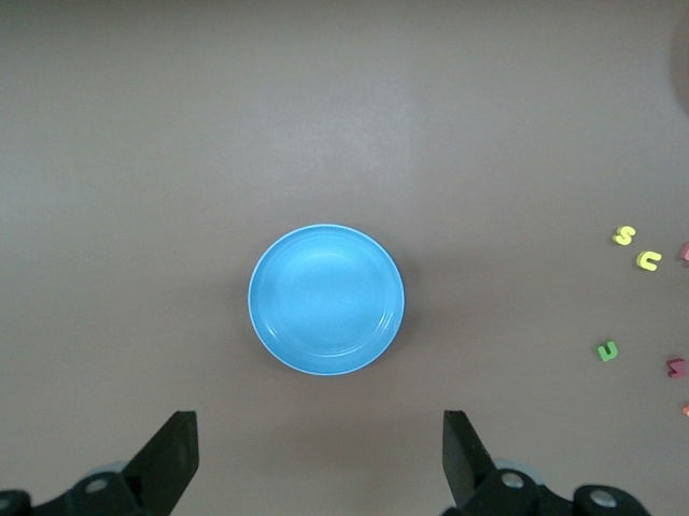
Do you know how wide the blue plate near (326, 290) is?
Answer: 19.6 cm
